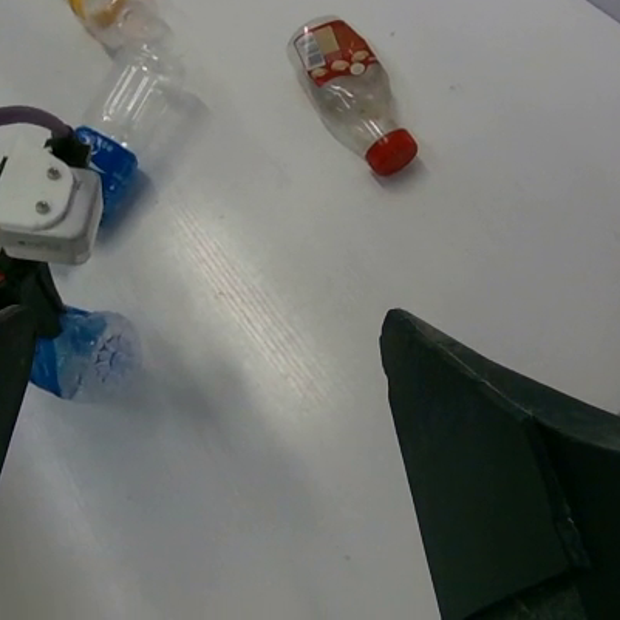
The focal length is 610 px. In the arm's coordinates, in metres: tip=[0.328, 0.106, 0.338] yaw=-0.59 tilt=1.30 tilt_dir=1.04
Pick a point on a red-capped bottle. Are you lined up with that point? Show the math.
Red-capped bottle: at (347, 87)
Going straight down, the gripper lands at: (303, 451)
Gap right in the picture ≈ 0.051 m
Gap up in the picture ≈ 0.280 m
Picture right, in the arm's axes = (cos(yaw), sin(yaw)) = (cos(-0.59), sin(-0.59)) = (0.831, -0.556)
Picture up, in the arm's axes = (-sin(yaw), cos(yaw)) = (0.556, 0.831)
Move = gap right × picture right + gap up × picture up = 0.051 × (0.831, -0.556) + 0.280 × (0.556, 0.831) = (0.198, 0.204) m
Target = tip + move = (0.328, 0.106) + (0.198, 0.204) = (0.526, 0.310) m
Distance to move = √(0.198² + 0.204²) = 0.284 m
Lined up (within 0.02 m)? 0.284 ≥ 0.02, so no
